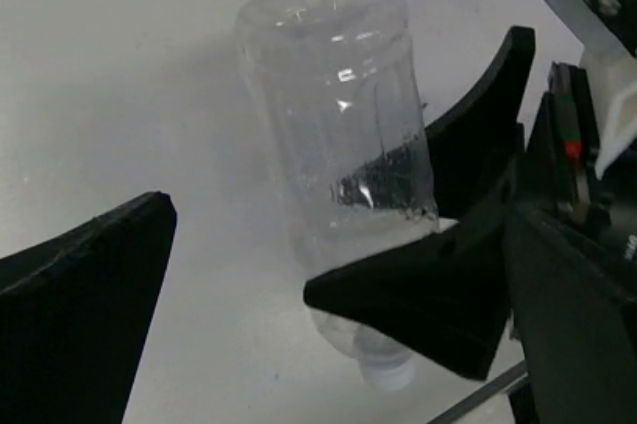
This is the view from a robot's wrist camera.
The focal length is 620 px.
Q: Report the distance the bottle lies ahead of the fingertips along the gripper's heading.
A: 7.2 centimeters
Q: Do you need to move left to be aligned with the bottle? True or false?
A: false
